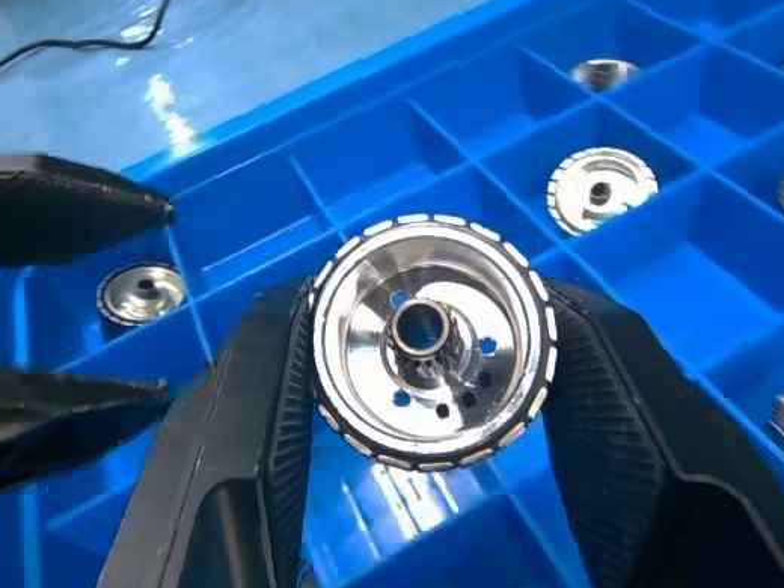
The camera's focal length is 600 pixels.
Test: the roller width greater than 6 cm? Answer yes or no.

no

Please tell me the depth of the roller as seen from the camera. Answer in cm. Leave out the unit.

9.2

